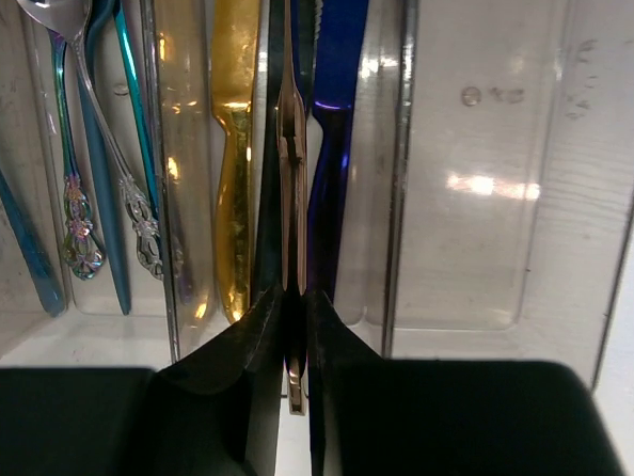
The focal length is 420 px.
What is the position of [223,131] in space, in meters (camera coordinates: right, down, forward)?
(-0.042, -0.048, 0.189)

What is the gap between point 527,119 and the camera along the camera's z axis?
18.7 centimetres

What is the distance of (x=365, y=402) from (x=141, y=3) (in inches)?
7.84

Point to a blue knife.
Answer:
(333, 146)

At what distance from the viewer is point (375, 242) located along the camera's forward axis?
0.659 feet

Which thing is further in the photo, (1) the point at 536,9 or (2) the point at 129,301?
(2) the point at 129,301

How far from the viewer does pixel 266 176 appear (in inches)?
7.44

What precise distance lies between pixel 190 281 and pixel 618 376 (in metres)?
0.23

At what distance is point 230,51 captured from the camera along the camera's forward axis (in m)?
0.18

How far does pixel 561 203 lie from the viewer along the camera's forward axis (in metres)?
0.20

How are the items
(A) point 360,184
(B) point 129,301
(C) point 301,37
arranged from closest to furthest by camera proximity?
(C) point 301,37 → (A) point 360,184 → (B) point 129,301

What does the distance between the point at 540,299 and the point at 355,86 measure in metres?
0.14

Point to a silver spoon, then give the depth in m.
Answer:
[105,126], 0.188 m

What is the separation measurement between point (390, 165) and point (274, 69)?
65mm

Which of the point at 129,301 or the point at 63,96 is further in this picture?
the point at 129,301

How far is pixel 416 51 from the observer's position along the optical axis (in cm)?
18.0

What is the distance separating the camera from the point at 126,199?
19.8cm

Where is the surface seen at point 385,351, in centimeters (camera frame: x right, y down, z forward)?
(3.4, 5.6, 20.5)

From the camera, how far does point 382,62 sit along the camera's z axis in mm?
181

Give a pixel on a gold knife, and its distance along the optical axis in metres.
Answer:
(234, 146), 0.188 metres

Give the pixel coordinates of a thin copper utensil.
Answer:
(292, 178)
